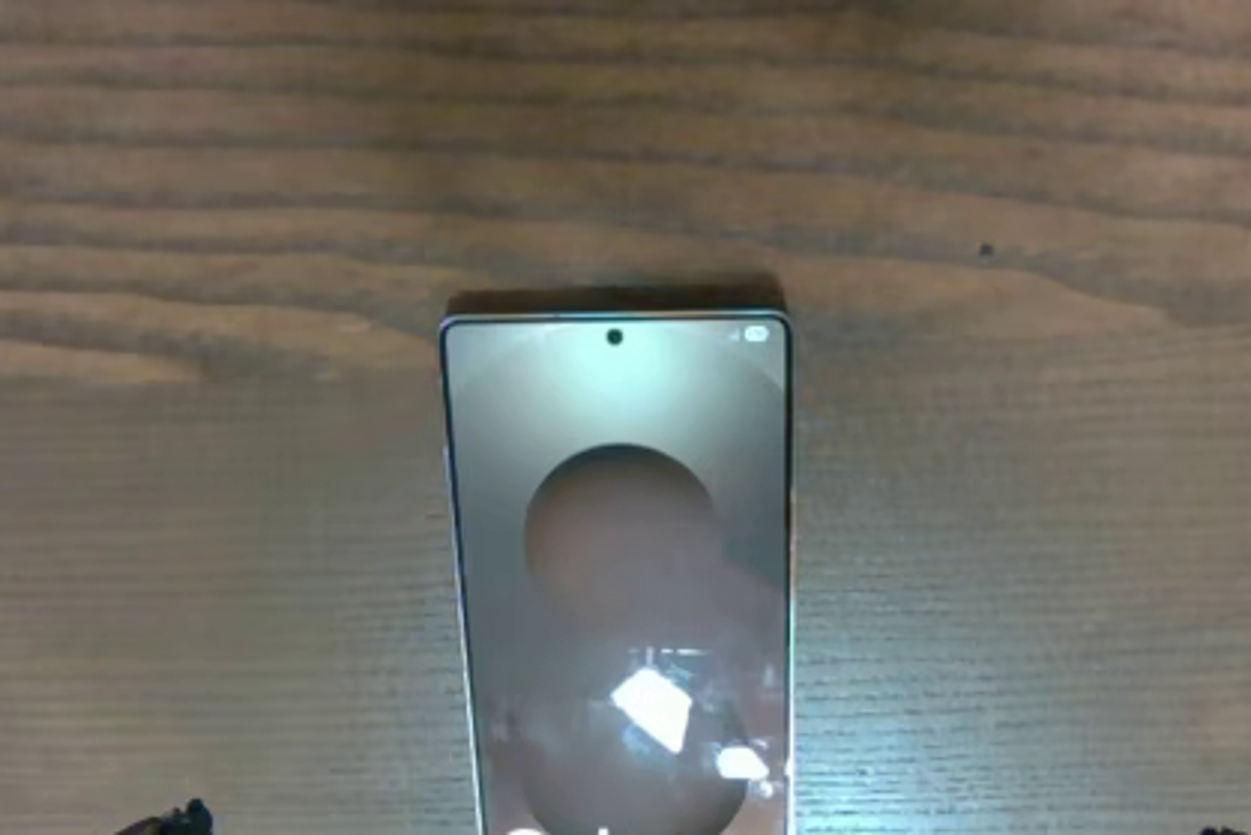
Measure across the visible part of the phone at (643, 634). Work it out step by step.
Actual size ≈ 7.7 cm
Opposite edges: (462, 634), (791, 634)
Apparent size = 791 - 462 = 329 px
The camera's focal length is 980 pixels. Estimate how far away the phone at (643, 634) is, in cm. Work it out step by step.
Distance from the camera = focal length × actual size / apparent size = 980 × 7.7 / 329 = 22.9 cm
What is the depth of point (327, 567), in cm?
23.0
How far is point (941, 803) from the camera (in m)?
0.253
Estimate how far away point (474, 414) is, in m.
0.213
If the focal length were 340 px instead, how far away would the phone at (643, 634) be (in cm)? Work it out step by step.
Distance from the camera = focal length × actual size / apparent size = 340 × 7.7 / 329 = 8.0 cm
